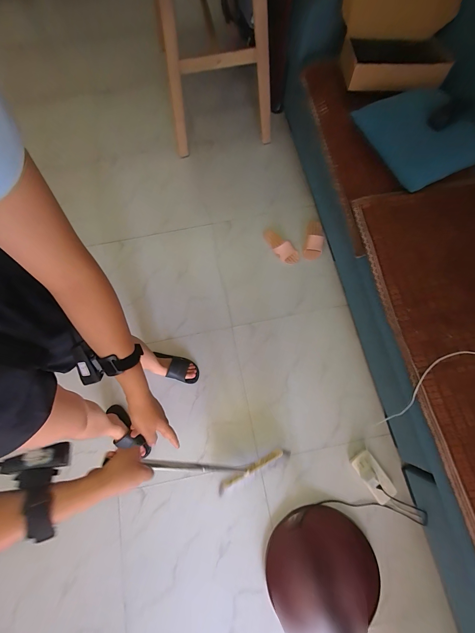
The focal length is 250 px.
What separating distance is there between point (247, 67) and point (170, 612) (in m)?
2.447

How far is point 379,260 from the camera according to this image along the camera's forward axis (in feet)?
2.798

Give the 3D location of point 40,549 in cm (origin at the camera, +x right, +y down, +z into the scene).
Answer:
(-73.4, 86.8, 92.8)

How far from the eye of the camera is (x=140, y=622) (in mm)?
893

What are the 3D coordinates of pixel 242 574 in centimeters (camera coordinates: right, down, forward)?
(1.8, 96.4, 92.7)

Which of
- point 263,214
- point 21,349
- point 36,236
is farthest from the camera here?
point 263,214

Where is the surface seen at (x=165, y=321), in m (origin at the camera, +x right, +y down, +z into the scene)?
(-0.357, 0.024, 1.231)

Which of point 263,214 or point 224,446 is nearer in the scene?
point 224,446

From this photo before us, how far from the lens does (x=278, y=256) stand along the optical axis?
1.310 meters

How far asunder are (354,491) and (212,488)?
566 millimetres

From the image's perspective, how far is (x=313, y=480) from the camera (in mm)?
1017

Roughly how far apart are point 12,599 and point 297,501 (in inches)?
42.10

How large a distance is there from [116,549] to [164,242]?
1396 mm

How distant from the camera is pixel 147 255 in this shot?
1.343m

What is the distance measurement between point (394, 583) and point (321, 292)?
1.171m

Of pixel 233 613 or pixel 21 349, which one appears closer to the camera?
pixel 21 349

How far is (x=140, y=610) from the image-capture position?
90.6cm

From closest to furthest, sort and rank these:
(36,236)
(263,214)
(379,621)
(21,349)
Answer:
(36,236) → (21,349) → (379,621) → (263,214)

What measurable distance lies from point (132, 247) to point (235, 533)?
1389 mm

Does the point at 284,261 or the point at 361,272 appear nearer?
the point at 361,272

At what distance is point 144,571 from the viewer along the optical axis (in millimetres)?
947

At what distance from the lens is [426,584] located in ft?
2.897

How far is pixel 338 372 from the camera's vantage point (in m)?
1.146
